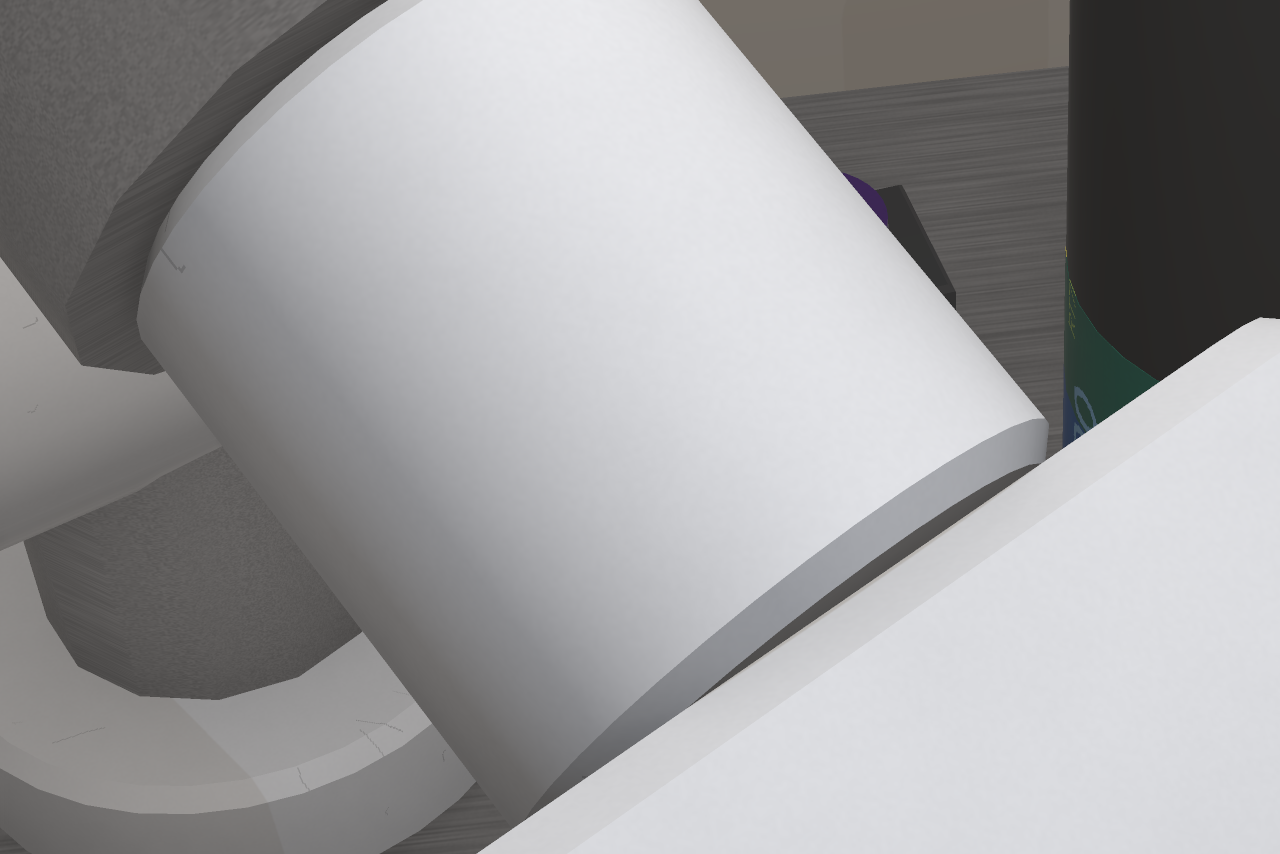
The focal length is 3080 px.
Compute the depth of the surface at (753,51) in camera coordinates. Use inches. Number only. 39.5
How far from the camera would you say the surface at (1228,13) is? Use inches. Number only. 17.9
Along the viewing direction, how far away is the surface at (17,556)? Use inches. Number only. 26.6
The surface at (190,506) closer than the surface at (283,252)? No.
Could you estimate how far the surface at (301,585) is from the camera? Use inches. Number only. 24.8
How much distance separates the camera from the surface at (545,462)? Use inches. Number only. 10.6
